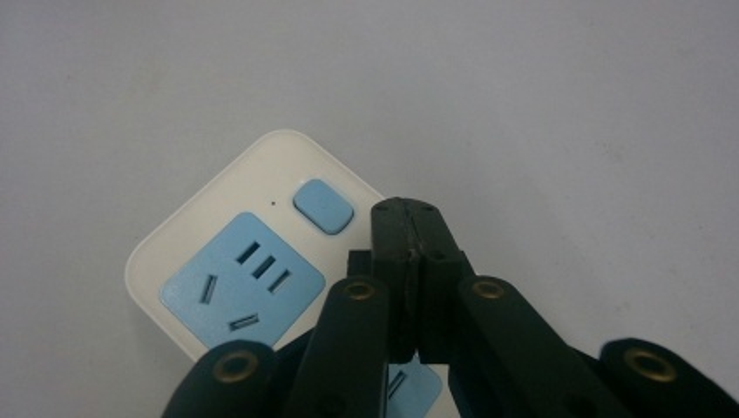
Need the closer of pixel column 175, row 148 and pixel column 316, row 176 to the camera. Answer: Pixel column 316, row 176.
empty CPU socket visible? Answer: No.
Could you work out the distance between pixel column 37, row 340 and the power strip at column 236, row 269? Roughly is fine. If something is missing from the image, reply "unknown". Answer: 76 mm.
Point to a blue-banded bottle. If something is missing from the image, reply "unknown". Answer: unknown
